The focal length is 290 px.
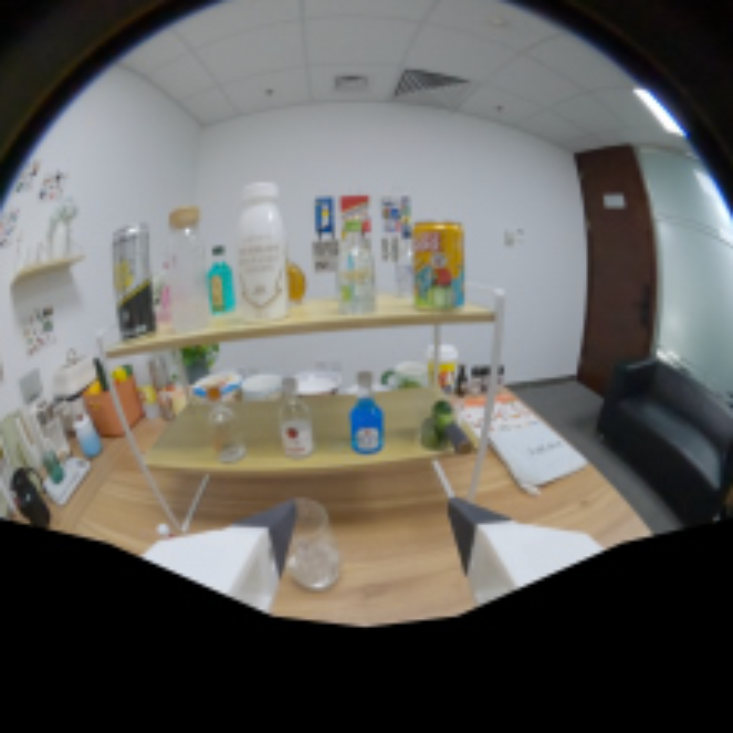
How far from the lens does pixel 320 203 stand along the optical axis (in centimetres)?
177.6

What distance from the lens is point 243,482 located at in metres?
0.506

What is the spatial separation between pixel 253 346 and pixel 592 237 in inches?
129.63

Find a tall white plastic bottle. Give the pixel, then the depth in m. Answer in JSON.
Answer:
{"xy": [260, 253], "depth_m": 0.254}

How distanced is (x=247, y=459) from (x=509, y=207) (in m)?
2.519

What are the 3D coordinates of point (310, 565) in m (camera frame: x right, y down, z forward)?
(-0.063, 0.223, 0.263)

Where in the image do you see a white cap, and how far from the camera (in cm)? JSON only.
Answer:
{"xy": [366, 379], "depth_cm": 32.7}

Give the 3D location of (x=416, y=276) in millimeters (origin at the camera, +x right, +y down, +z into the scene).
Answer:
(51, -91, 283)

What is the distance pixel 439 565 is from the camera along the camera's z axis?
0.327 meters

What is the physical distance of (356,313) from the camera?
28.5 centimetres

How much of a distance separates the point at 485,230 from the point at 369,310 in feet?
7.163

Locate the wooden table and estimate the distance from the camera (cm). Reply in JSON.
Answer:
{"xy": [393, 575], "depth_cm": 32.0}

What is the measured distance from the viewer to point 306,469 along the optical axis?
12.84 inches

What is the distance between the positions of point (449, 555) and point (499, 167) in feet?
8.571

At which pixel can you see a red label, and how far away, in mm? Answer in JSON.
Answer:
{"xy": [293, 429], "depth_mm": 324}

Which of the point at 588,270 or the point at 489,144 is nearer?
the point at 489,144

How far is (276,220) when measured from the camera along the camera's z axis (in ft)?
0.850

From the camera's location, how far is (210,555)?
6.5 centimetres

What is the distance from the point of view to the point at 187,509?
1.364ft

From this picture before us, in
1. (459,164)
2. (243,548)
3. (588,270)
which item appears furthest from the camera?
(588,270)

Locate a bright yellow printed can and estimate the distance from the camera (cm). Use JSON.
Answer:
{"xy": [436, 266], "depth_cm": 26.5}

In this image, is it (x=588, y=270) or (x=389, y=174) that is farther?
(x=588, y=270)
